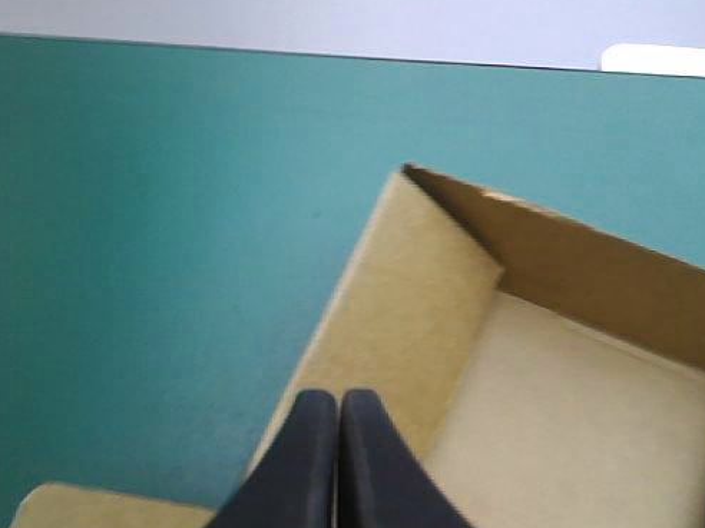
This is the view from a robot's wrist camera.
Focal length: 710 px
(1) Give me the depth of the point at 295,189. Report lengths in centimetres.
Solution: 49.7 cm.
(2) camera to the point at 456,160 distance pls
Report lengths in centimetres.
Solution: 50.2 cm.
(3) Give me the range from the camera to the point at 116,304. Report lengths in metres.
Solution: 0.465 m.
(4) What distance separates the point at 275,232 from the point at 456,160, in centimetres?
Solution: 13.7 cm.
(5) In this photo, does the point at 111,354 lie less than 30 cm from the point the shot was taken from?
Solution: No.
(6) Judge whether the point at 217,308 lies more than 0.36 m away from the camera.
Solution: Yes.
